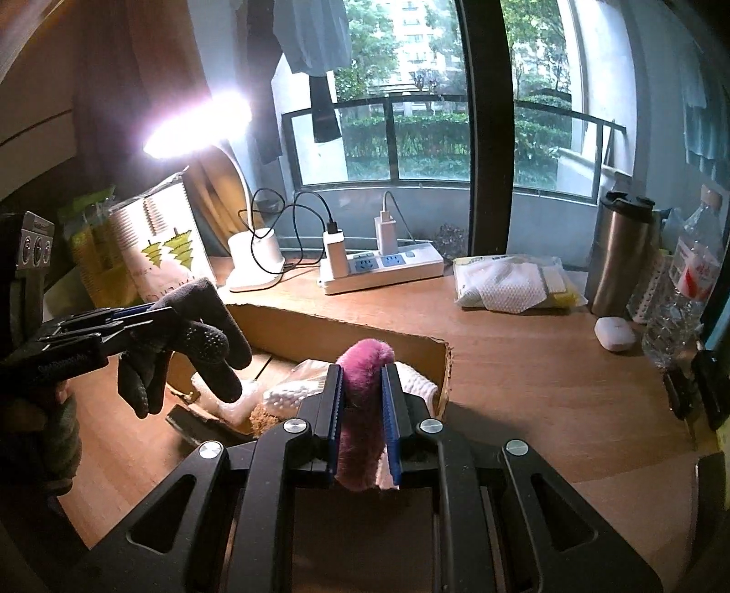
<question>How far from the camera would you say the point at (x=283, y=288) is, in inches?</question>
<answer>around 17.8in</answer>
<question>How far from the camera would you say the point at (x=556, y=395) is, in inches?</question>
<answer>around 8.8in</answer>
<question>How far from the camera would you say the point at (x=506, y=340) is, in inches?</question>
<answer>around 11.7in</answer>
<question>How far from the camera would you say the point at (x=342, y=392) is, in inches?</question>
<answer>around 4.3in</answer>
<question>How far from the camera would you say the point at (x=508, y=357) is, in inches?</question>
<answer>around 10.9in</answer>
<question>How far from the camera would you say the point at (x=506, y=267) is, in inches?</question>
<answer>around 14.0in</answer>
